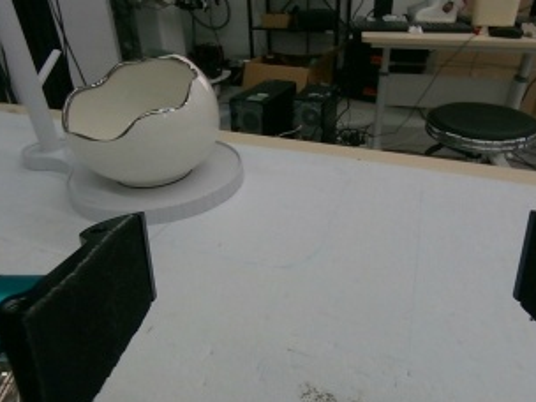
Question: What's the minimum gripper opening that fits around the white bowl, in inches? Digits only.
Answer: 4.9

